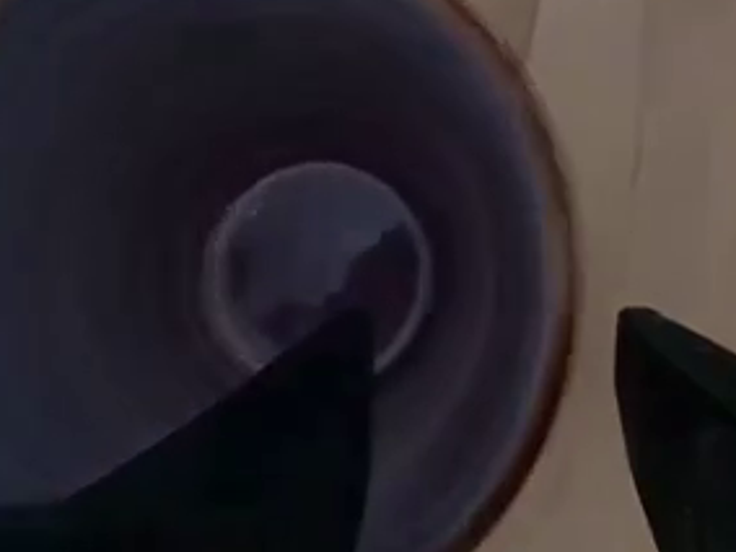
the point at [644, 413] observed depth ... 9.4 cm
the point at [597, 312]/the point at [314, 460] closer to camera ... the point at [314, 460]
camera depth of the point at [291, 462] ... 6.9 cm
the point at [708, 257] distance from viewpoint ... 19.5 cm
